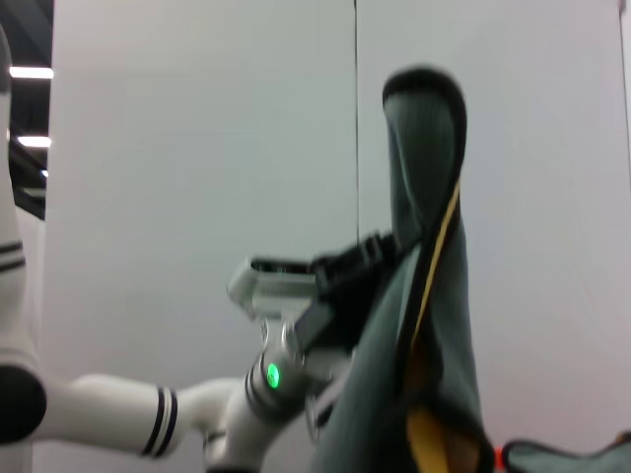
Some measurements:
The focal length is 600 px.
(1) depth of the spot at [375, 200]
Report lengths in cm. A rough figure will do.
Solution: 82 cm
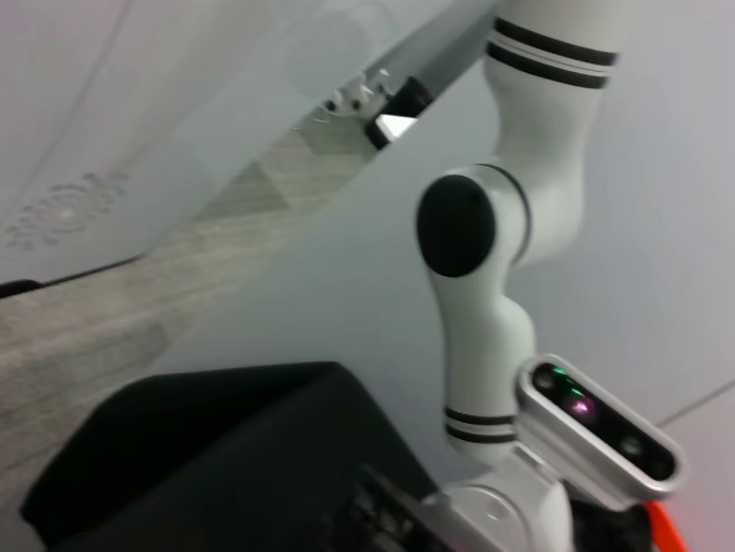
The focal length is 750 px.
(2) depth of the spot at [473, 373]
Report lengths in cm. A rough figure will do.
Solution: 48 cm
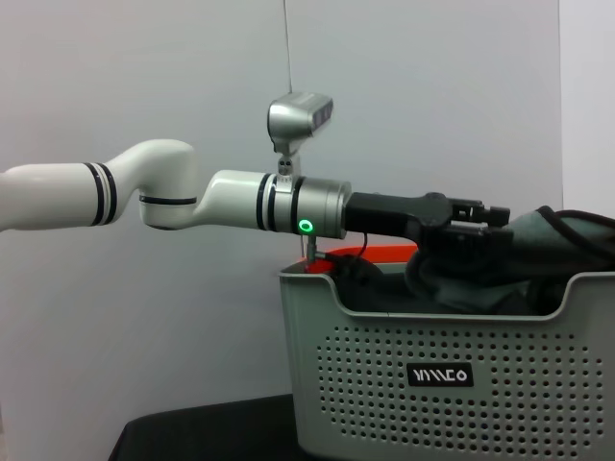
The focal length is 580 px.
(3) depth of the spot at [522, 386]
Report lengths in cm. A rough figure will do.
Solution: 50 cm
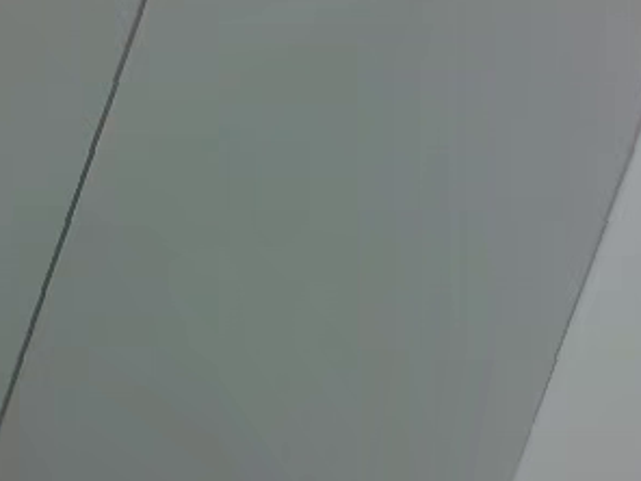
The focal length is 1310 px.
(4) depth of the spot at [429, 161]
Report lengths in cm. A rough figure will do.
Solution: 94 cm
